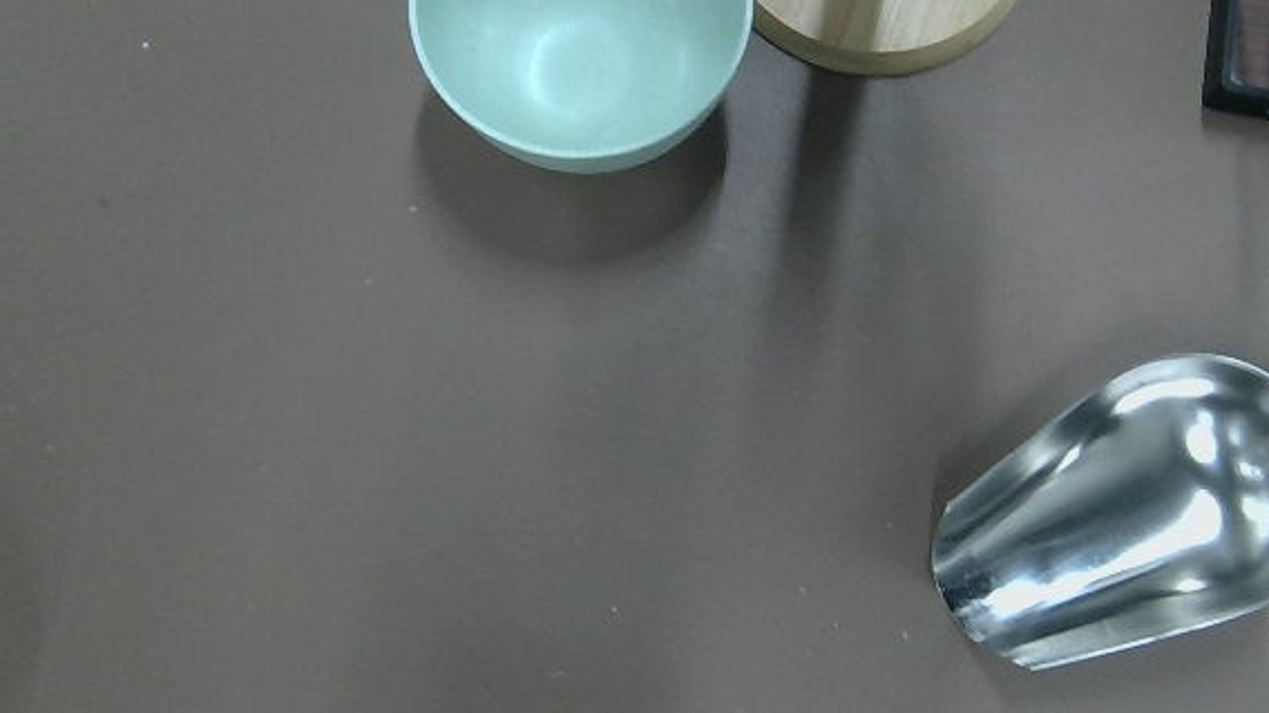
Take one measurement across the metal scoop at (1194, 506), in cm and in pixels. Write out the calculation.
True size: about 9.8 cm
Opposite edges: (1154, 363), (1226, 619)
Apparent size = sqrt((1226 - 1154)^2 + (619 - 363)^2) = 266 px
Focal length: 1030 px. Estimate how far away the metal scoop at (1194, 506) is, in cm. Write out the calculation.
Distance = focal length * true size / apparent size = 1030 * 9.8 / 266 = 37.9 cm
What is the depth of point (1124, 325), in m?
0.43
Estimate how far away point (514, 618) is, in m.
0.41
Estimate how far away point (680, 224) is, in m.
0.44
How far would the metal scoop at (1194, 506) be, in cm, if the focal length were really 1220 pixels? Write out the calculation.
Distance = focal length * true size / apparent size = 1220 * 9.8 / 266 = 44.9 cm
